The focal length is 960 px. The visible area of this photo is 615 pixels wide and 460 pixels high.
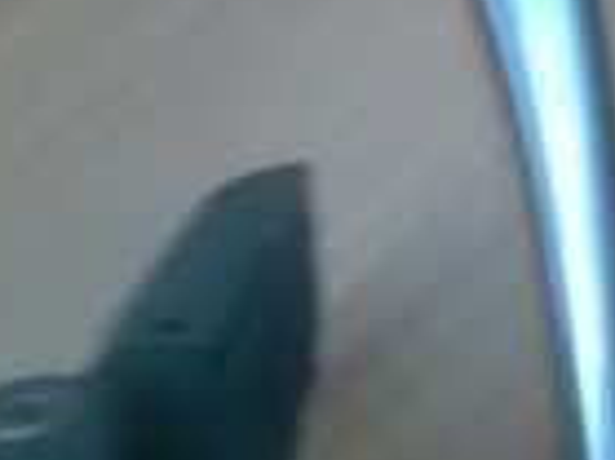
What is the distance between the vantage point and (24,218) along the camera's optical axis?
140 millimetres

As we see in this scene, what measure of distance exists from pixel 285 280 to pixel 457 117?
57 mm

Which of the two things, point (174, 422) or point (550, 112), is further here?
point (550, 112)

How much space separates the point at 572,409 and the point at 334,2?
0.222 ft

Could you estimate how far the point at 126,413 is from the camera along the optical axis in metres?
0.071

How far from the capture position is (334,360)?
131 millimetres

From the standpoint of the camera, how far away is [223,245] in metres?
0.086

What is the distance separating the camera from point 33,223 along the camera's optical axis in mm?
140

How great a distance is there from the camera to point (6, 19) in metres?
0.147

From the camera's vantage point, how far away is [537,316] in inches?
5.07

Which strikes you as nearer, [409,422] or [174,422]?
[174,422]

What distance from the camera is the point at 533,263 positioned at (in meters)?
0.130

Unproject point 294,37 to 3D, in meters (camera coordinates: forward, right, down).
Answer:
(0.142, -0.002, -0.028)

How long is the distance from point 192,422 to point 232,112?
0.076 metres

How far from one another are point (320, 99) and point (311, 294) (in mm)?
48

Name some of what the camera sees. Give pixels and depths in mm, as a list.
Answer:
- silver utensil handle (559, 90): 133 mm

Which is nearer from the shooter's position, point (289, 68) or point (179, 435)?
point (179, 435)

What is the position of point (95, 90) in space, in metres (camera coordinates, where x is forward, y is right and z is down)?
(0.143, -0.030, -0.020)
